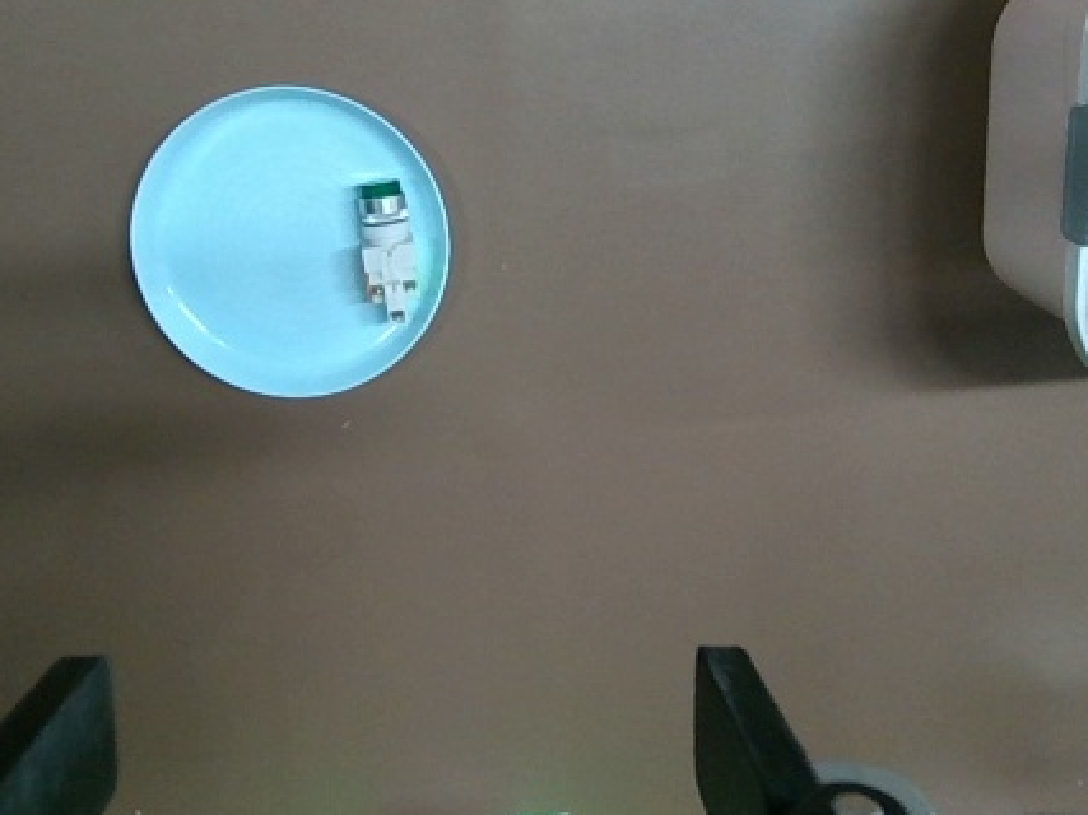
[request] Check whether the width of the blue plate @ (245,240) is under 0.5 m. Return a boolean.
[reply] true
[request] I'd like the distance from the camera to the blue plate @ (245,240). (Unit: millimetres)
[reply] It's roughly 585 mm from the lens.
